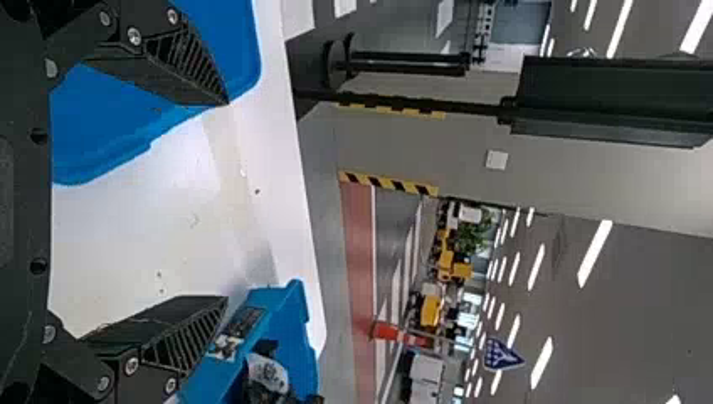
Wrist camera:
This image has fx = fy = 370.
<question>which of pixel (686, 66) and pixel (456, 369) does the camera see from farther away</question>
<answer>Pixel (456, 369).</answer>
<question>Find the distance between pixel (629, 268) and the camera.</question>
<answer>3.74 m.</answer>
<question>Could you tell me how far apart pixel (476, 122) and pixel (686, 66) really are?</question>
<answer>1.10 m.</answer>
